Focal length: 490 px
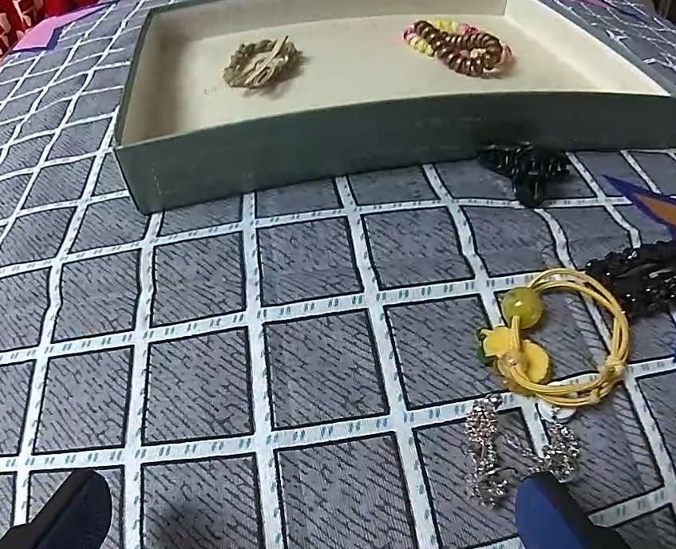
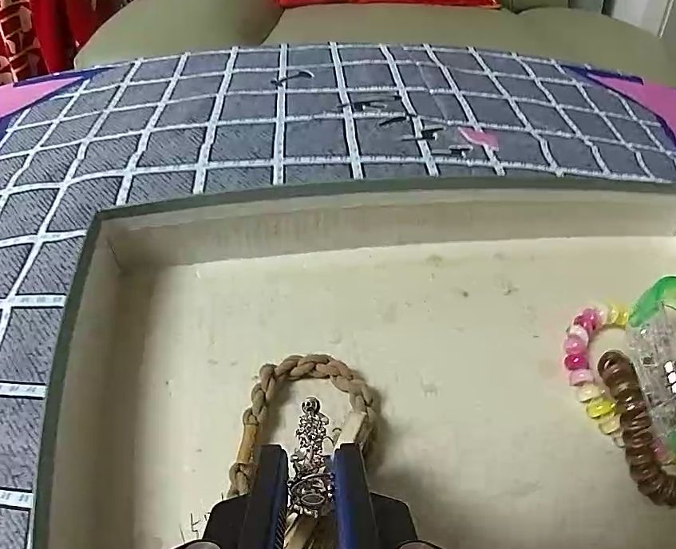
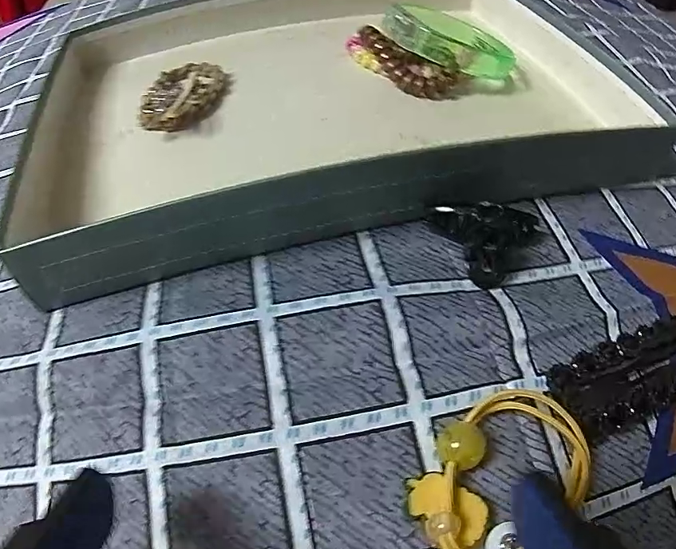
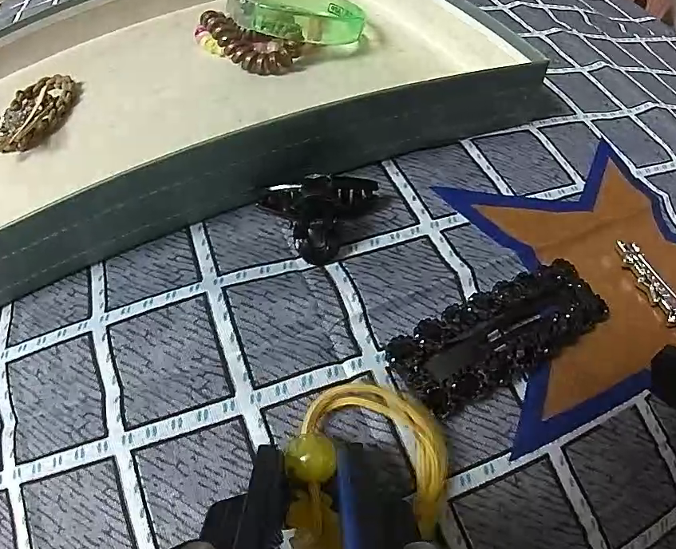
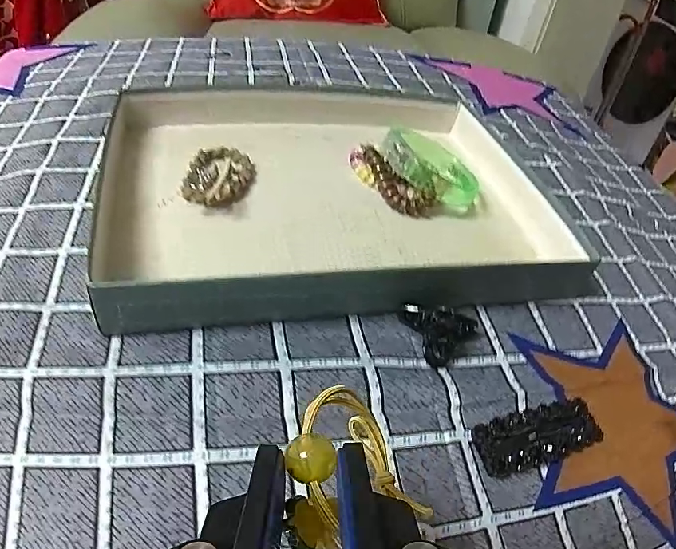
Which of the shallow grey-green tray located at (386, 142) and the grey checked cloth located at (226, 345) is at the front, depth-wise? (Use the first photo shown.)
Looks like the grey checked cloth.
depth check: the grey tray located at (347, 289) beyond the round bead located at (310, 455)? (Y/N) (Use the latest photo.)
Y
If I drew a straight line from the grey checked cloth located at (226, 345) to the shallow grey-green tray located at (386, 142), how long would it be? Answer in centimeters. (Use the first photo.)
approx 10.7 cm
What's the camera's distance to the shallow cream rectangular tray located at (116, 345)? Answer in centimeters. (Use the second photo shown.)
Maybe 16.1 cm.
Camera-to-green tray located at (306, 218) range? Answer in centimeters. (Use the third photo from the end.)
The green tray located at (306, 218) sits about 16.9 cm away.
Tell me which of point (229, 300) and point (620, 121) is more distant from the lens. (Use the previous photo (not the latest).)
Looks like point (620, 121).
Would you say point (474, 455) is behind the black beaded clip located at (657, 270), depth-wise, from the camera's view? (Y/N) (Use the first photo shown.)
N
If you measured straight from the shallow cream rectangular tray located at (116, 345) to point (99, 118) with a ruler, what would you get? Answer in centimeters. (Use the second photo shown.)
About 19.7 cm, straight-line.
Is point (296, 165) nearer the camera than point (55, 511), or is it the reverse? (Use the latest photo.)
Point (55, 511) is closer.
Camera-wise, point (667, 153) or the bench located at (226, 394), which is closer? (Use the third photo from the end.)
Pretty sure it's the bench located at (226, 394).
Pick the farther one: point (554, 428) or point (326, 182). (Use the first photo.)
Farther: point (326, 182)
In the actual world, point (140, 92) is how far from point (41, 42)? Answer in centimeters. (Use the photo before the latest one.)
11.7 cm or so.
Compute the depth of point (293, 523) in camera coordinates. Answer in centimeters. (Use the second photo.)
I'd say 12.5 cm.
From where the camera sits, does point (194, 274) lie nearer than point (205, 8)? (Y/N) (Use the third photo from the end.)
Y
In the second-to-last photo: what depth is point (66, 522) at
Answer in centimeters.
Somewhere near 11.0 cm.
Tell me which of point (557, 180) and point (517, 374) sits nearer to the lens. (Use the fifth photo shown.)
The nearer one is point (517, 374).
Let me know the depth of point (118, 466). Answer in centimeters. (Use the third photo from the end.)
Estimated at 12.6 cm.
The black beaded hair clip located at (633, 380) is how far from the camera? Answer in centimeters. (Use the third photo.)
I'd estimate 13.6 cm.
